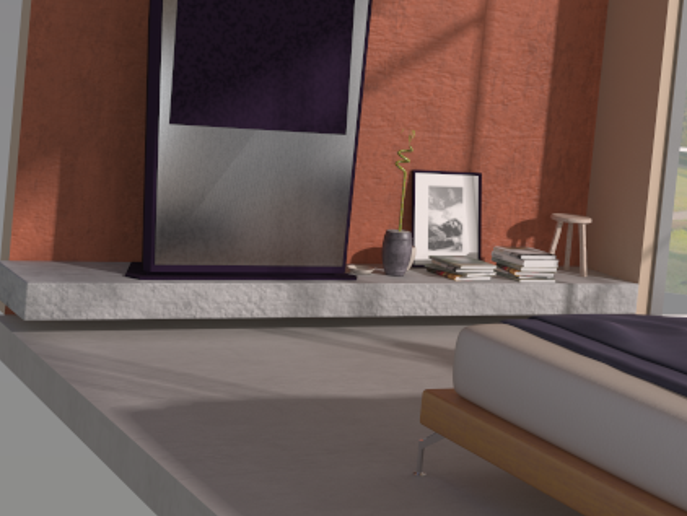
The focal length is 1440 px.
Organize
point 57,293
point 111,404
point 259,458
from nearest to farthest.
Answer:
1. point 259,458
2. point 111,404
3. point 57,293

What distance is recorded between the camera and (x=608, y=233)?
8650 millimetres

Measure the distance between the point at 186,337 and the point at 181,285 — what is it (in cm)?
26

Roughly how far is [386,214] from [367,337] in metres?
0.94

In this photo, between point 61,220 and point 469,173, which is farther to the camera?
point 469,173

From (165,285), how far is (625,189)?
294 cm

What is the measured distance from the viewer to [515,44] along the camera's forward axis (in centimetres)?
840

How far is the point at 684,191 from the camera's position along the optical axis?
24.8m

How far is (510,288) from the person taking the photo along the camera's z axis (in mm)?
7984

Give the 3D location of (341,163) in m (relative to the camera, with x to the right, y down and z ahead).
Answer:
(-0.01, -0.49, 7.53)

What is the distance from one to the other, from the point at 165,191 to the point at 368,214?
1.46m

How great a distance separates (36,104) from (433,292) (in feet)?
7.46

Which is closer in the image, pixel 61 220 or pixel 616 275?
pixel 61 220

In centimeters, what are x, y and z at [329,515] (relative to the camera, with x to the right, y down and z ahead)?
(-4, 82, 476)

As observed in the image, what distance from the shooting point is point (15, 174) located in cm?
728

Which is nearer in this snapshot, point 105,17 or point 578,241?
point 105,17

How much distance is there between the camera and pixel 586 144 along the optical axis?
8.75 m

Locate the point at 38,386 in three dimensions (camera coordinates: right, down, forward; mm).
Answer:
(-1337, 557, 6557)

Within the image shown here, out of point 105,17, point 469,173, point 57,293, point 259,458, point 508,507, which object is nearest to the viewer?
point 508,507

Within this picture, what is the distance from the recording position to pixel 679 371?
180 inches

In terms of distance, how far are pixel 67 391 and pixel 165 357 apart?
2.23 ft

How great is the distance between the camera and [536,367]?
468 centimetres

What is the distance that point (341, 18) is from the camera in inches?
293
